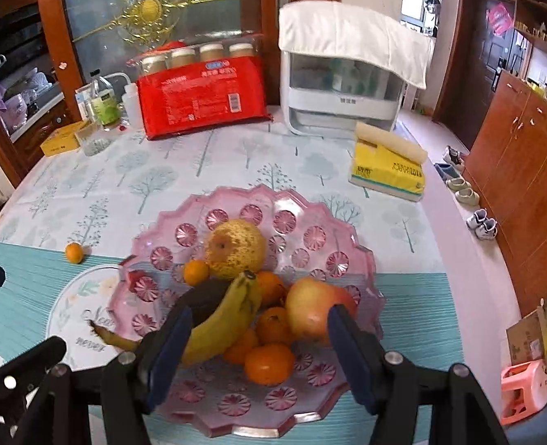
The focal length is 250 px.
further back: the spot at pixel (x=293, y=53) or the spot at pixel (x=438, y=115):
the spot at pixel (x=438, y=115)
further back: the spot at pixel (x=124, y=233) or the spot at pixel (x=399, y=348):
the spot at pixel (x=124, y=233)
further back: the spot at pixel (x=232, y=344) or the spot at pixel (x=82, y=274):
the spot at pixel (x=82, y=274)
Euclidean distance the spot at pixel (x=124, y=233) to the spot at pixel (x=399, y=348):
429 mm
